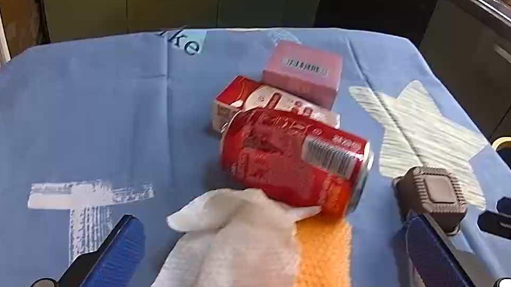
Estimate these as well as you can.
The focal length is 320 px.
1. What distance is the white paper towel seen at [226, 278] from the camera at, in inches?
6.4 in
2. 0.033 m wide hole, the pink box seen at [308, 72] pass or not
No
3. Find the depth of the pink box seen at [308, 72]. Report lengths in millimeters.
326 mm
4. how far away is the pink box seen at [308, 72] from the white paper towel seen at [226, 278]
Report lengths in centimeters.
22.5 cm
